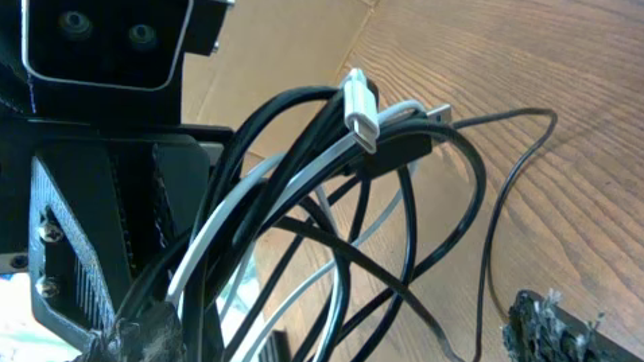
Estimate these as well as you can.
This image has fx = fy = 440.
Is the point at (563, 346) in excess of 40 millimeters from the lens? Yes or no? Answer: yes
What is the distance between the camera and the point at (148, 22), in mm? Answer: 136 millimeters
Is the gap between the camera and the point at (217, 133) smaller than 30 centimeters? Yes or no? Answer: yes
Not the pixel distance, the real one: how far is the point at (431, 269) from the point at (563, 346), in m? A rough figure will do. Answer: 0.40 meters
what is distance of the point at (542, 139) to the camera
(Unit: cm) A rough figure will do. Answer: 39 centimeters
